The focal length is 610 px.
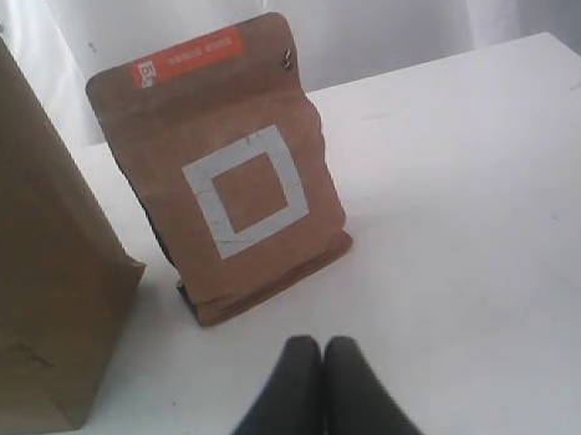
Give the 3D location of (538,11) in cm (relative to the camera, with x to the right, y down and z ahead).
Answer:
(33.0, -27.4, 81.6)

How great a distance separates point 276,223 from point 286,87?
0.294ft

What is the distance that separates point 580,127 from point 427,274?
0.231 metres

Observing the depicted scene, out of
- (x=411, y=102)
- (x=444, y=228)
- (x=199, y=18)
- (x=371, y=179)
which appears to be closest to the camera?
(x=444, y=228)

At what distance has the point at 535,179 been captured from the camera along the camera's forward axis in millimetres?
479

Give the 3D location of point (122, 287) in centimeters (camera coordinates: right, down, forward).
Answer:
(-12.4, 5.2, 46.0)

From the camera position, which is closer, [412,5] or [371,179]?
[371,179]

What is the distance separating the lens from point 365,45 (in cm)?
83.0

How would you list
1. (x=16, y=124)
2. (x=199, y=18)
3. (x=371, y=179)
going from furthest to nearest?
(x=199, y=18), (x=371, y=179), (x=16, y=124)

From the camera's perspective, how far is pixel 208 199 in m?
0.386

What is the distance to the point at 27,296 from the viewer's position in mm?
354

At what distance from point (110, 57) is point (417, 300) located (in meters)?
0.596

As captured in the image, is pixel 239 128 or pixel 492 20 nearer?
pixel 239 128

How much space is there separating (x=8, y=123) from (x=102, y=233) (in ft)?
0.345

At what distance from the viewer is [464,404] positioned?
0.316m

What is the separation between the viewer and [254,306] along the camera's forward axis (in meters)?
0.434

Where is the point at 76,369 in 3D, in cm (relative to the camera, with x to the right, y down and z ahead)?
(-13.1, 9.3, 38.1)

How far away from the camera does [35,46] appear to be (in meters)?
0.815

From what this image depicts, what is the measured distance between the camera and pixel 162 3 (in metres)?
0.790

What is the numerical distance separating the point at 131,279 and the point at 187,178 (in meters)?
0.135

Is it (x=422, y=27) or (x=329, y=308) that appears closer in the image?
(x=329, y=308)

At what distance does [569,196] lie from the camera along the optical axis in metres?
0.447

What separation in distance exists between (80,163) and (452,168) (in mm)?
472
